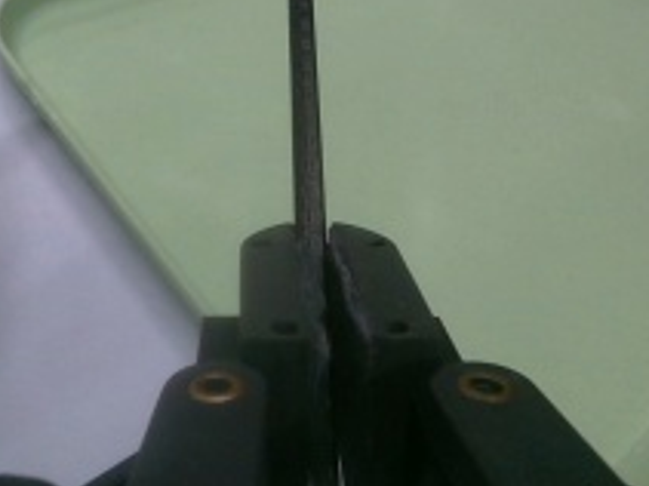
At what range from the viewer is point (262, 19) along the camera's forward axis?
0.279 meters

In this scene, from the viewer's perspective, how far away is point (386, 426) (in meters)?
0.079

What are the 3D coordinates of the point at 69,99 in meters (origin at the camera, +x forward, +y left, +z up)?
(0.222, 0.089, 0.050)

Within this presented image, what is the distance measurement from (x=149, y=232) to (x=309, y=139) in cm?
9.2

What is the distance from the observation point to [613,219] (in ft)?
0.893

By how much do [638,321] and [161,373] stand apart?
16.6 centimetres

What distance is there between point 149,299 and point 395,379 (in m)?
0.130

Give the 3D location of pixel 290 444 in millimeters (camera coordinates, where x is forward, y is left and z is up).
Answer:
(79, 4, -24)

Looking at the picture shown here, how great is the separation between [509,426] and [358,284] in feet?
0.096

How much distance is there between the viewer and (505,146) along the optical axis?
0.279 metres

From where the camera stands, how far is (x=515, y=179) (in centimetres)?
26.8

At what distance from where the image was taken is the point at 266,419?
67 mm

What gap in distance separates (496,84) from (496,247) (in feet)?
0.300

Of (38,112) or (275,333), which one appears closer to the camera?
(275,333)

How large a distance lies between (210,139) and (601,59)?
0.691 ft

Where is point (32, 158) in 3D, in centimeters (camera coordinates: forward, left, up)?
(20.8, 9.6, 2.8)

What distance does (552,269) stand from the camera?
9.71 inches

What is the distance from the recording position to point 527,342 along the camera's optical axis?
0.225 meters

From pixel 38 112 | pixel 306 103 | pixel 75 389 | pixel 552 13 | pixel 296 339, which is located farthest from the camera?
pixel 552 13

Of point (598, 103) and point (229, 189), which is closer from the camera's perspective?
point (229, 189)

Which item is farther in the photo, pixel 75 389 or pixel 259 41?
pixel 259 41

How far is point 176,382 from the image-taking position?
7.1cm

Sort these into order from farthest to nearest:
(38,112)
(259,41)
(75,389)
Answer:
(259,41), (38,112), (75,389)
